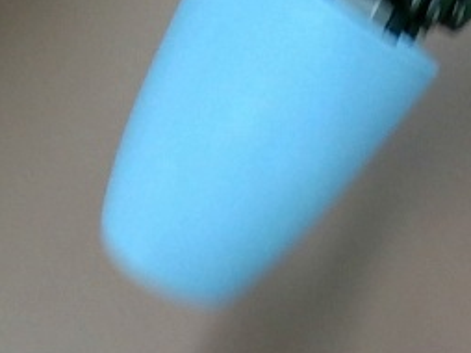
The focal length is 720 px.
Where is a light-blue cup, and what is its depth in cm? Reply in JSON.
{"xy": [275, 88], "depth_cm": 25.3}
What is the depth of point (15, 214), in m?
0.505
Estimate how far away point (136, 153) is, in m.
0.283
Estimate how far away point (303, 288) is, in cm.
54.5
